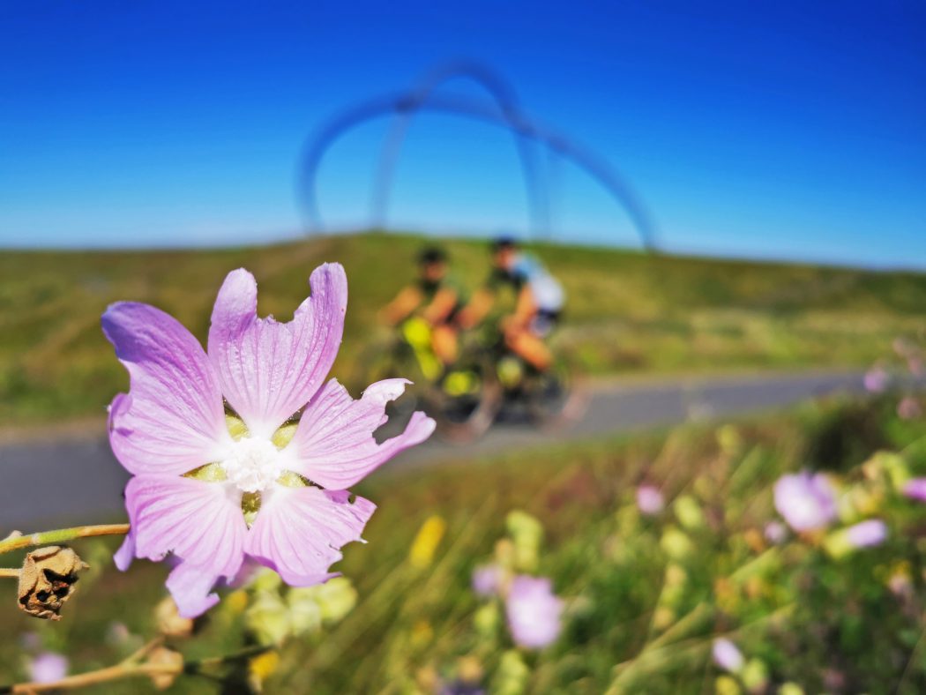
Q1. The spot at pixel [255, 430] further away than the dried seed pod at [48, 580]?
A1. Yes.

Q2. Depth reading at the pink mallow flower at [244, 444]?
A2. Approximately 7.4 in.

Q3. Give me the direct distance from the dried seed pod at [48, 580] to the pink mallow flower at [244, 444].
A3. Approximately 1.6 in.

